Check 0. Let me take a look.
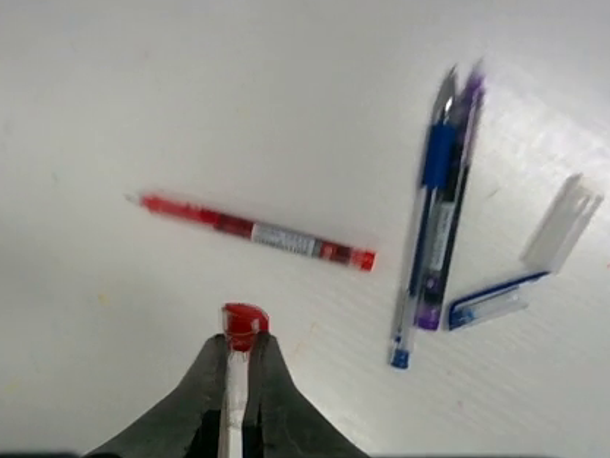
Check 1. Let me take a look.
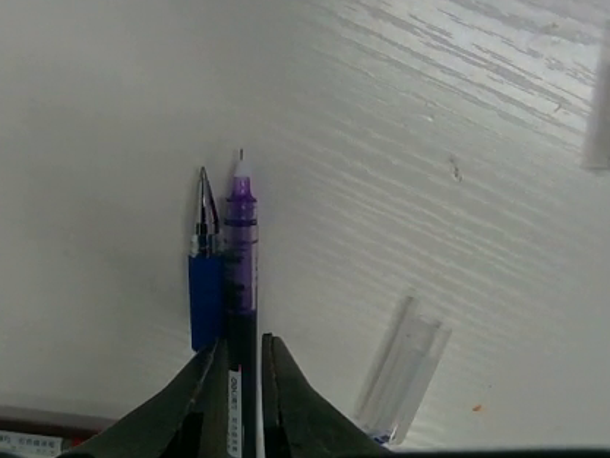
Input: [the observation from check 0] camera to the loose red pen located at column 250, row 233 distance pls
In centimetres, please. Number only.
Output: 26.9
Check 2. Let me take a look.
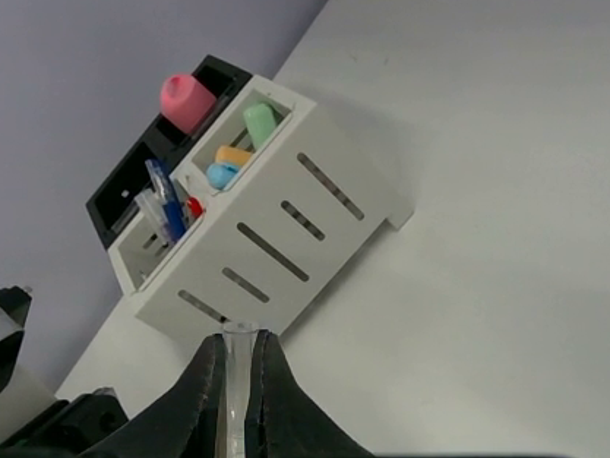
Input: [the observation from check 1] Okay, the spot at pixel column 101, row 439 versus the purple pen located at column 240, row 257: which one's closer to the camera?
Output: spot at pixel column 101, row 439
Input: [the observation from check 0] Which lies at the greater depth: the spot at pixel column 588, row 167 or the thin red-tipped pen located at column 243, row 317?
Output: spot at pixel column 588, row 167
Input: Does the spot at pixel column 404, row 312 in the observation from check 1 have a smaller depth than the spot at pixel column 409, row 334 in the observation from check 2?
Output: Yes.
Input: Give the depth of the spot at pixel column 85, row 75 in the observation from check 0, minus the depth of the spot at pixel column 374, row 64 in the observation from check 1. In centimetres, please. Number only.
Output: 11.4
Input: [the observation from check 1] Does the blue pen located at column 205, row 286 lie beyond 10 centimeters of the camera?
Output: Yes.
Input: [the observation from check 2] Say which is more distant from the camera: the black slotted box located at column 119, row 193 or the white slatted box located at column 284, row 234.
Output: black slotted box
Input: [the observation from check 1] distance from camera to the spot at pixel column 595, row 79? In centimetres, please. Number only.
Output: 16.5
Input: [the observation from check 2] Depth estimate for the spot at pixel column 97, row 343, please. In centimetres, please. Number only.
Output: 65.9
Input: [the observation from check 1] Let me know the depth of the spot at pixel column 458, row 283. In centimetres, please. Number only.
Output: 17.4
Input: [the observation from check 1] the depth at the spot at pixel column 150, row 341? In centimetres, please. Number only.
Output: 17.6
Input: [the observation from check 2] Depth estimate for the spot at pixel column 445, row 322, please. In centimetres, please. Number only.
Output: 38.5
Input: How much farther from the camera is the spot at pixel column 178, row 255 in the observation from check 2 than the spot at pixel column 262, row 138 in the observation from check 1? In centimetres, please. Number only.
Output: 22.2
